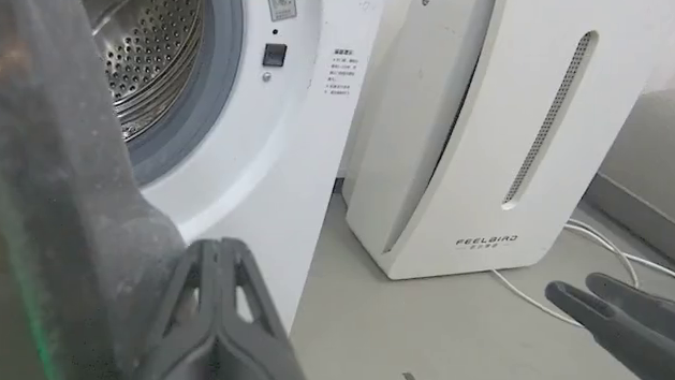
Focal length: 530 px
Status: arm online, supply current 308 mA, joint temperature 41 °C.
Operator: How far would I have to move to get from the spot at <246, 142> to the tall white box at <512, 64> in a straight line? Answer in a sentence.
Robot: The distance from the spot at <246, 142> to the tall white box at <512, 64> is 47.5 cm.
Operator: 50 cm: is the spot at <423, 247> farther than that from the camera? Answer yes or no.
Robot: yes
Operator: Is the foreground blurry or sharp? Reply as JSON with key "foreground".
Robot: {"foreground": "blurry"}
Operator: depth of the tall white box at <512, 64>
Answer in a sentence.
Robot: From where the picture was taken, the tall white box at <512, 64> is about 84.2 cm away.
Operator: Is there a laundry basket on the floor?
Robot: No, there is no laundry basket on the visible floor.
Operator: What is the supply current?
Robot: 308 mA
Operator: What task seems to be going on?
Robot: Working at an open washing machine
